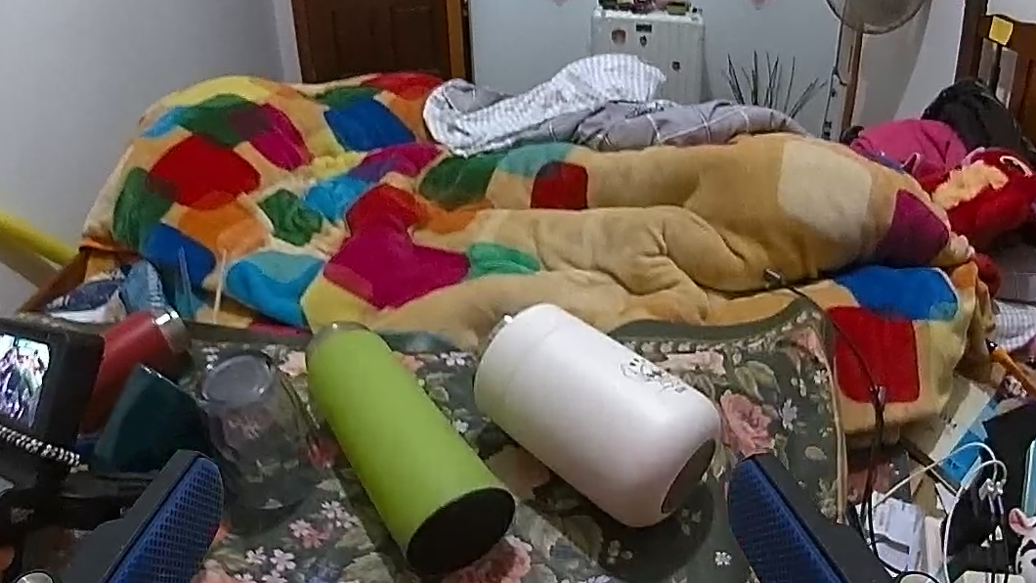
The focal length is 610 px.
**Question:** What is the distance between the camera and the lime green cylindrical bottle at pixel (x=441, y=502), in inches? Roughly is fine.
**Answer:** 11 inches.

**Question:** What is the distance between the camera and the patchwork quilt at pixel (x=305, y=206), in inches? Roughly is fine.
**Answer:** 36 inches.

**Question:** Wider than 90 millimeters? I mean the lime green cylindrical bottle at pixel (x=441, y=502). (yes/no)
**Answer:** No.

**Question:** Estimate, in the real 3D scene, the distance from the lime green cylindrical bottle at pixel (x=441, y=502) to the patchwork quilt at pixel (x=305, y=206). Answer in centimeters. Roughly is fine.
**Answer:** 71 centimeters.

